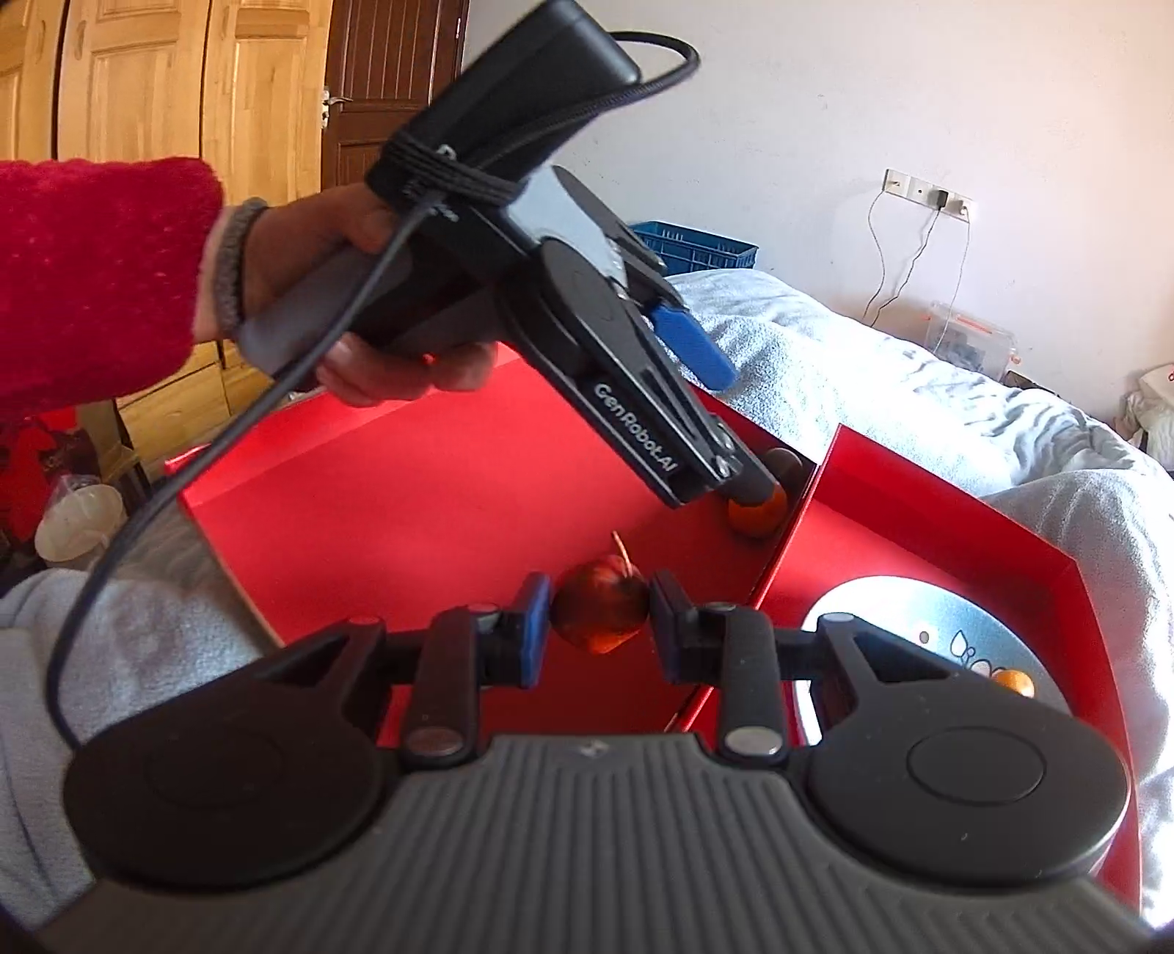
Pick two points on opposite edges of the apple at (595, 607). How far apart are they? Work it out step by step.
Actual span ≈ 2.7 cm
Opposite edges: (558, 633), (641, 576)
Apparent span = √((641 − 558)² + (633 − 576)²) = 101 px
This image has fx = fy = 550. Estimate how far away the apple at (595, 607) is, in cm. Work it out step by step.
Distance from the camera = focal length × actual span ÷ apparent span = 550 × 2.7 ÷ 101 = 14.7 cm
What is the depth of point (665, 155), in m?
1.94
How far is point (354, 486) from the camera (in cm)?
29.6
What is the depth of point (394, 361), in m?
0.17
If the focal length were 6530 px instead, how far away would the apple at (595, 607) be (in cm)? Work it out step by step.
Distance from the camera = focal length × actual span ÷ apparent span = 6530 × 2.7 ÷ 101 = 174.6 cm
